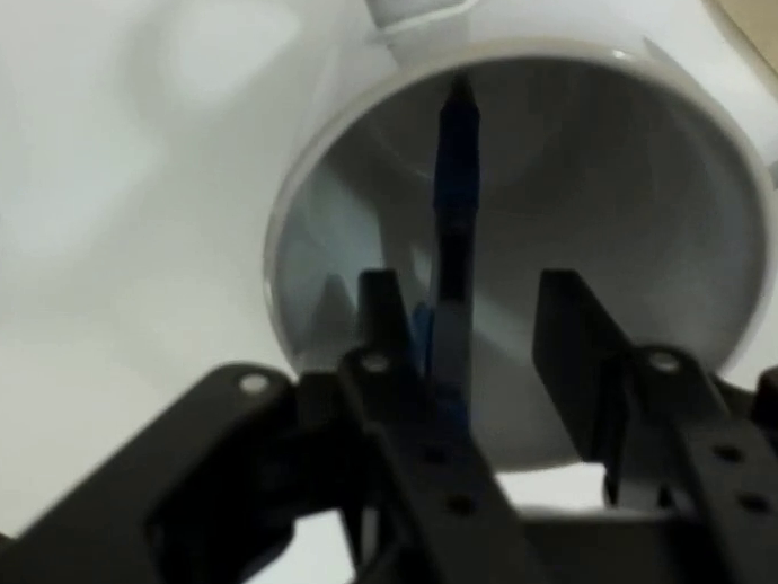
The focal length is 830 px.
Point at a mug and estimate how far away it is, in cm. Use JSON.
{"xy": [621, 173], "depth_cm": 20.6}
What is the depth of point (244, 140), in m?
0.270
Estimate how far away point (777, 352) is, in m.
0.268
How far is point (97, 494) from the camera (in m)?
0.097
